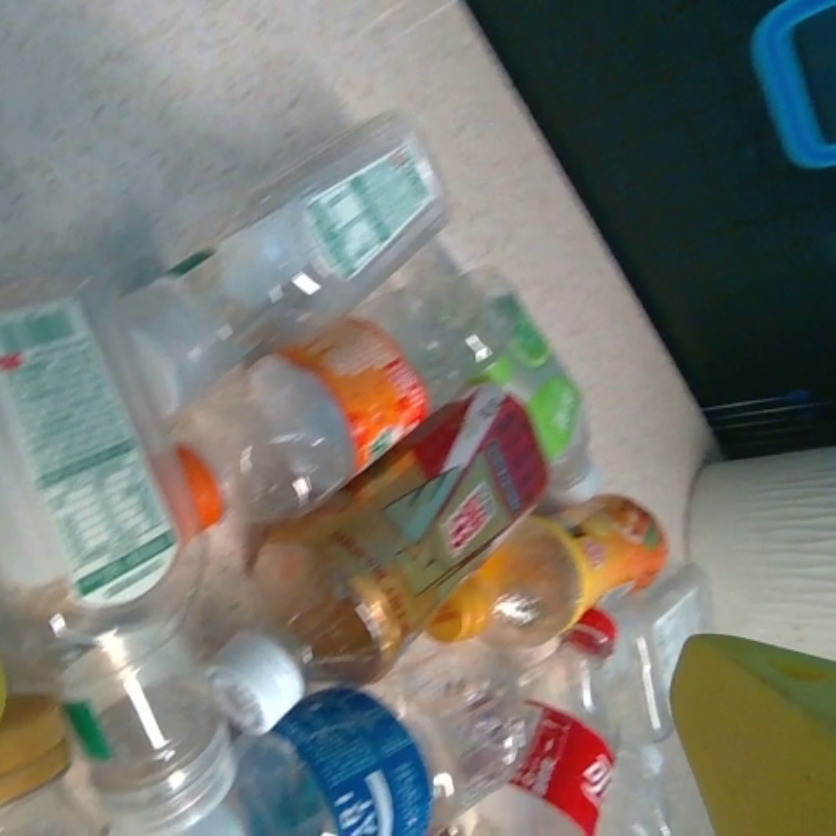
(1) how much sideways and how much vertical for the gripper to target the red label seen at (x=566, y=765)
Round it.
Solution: For a straight-on approach to the red label seen at (x=566, y=765), shift the end effector 0.11 m to the right and 0.22 m down.
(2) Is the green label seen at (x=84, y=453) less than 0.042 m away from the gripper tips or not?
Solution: No
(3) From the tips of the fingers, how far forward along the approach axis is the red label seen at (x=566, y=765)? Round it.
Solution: The red label seen at (x=566, y=765) lies ahead of the gripper tips, along the gripper axis, by 0.14 m.
